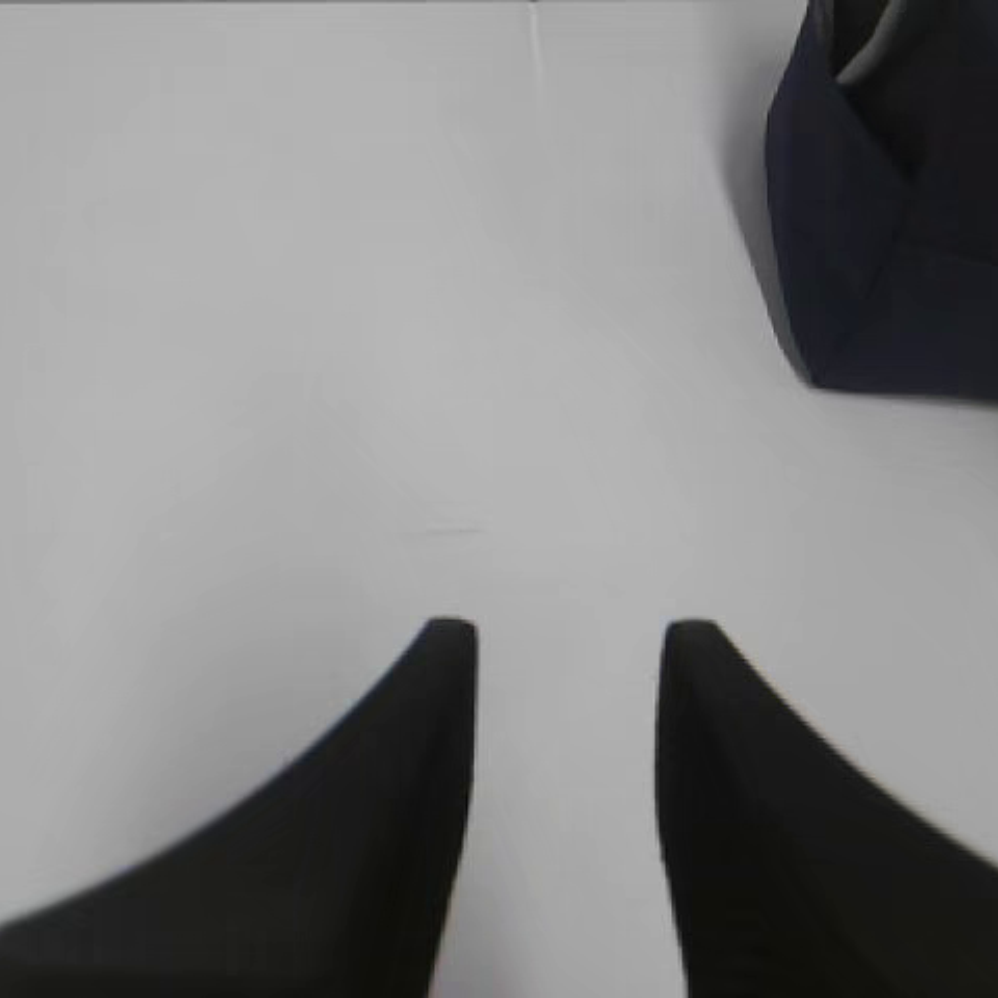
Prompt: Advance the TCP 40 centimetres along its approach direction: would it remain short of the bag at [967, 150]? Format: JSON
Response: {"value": false}

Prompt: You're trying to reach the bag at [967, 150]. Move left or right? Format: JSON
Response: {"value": "right"}

